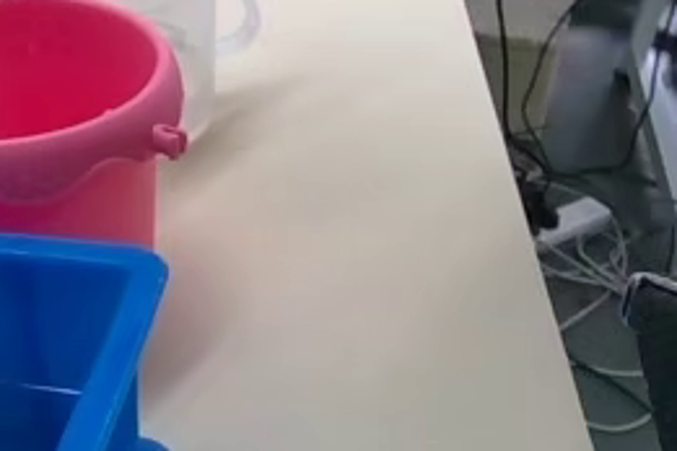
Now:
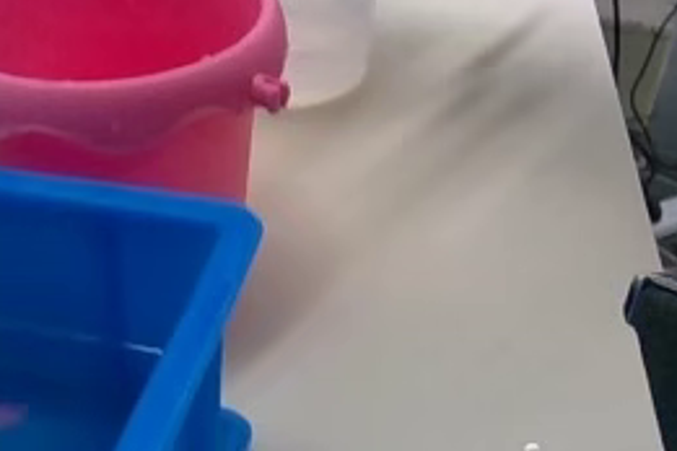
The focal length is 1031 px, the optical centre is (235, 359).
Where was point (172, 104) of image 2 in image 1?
[78, 157]
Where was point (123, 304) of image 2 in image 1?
[42, 347]
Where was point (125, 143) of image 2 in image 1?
[36, 195]
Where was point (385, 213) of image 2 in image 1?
[287, 243]
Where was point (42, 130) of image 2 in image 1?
out of view
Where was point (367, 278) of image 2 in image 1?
[273, 306]
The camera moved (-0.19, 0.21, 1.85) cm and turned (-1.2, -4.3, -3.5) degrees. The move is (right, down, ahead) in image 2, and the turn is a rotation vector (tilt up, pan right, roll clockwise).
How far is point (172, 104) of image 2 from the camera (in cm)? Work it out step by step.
Same point in image 1: (78, 157)
Lens distortion: small
Corrected for the turn = (78, 157) rotated by (1.2, 4.3, 3.5) degrees = (169, 129)
Shift in y = 129 - 104 = 25 px
Pixels from centre = 129 - 359 = -230 px
Depth = (focal length · move down - pixels from centre · move ahead) / shift = (1031 · 0.21 - (-230) · 1.85) / 25 = (216.51 - (-425.5)) / 25 = 642.01 / 25 = 25.7 cm
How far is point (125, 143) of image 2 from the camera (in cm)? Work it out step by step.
Same point in image 1: (36, 195)
Lens distortion: small
Corrected for the turn = (36, 195) rotated by (1.2, 4.3, 3.5) degrees = (126, 165)
Shift in y = 165 - 143 = 22 px
Pixels from centre = 165 - 359 = -194 px
Depth = (focal length · move down - pixels from centre · move ahead) / shift = (1031 · 0.21 - (-194) · 1.85) / 22 = (216.51 - (-358.9)) / 22 = 575.41 / 22 = 26.2 cm
